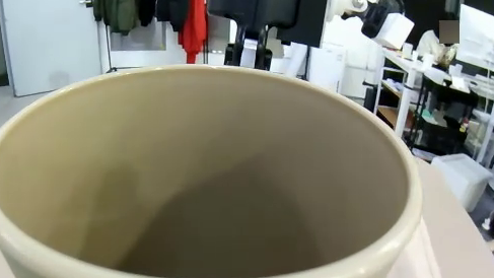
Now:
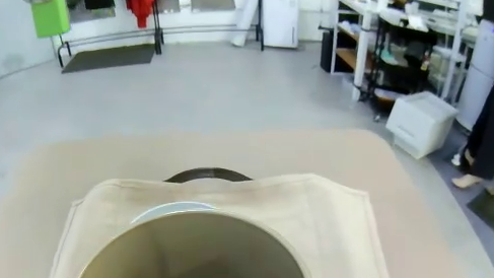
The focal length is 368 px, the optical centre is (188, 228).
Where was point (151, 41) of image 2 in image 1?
hidden
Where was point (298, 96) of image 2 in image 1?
hidden
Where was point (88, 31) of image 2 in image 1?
[137, 61]
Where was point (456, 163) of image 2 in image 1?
[486, 228]
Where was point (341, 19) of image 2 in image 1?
[385, 77]
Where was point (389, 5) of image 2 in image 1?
[433, 65]
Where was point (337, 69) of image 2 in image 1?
hidden
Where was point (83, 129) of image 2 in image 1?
hidden
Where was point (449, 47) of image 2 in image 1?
[488, 111]
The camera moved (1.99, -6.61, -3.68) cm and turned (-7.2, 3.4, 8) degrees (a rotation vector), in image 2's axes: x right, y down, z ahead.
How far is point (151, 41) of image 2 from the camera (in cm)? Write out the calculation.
Same point in image 1: hidden, so can't triangulate
Depth ≈ 346.6 cm
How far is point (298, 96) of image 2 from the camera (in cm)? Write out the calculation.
Same point in image 1: hidden, so can't triangulate
Depth ≈ 248.7 cm
